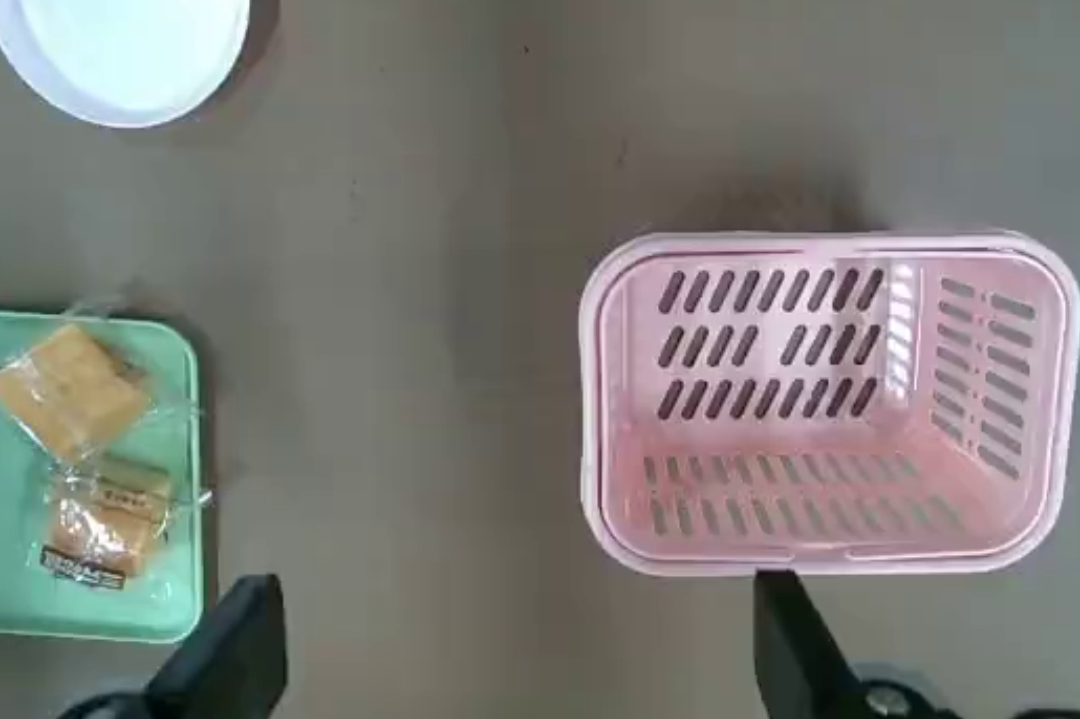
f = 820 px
For the small pink basket, the width is nineteen centimetres.
The longest visible dimension of the small pink basket is twenty-seven centimetres.
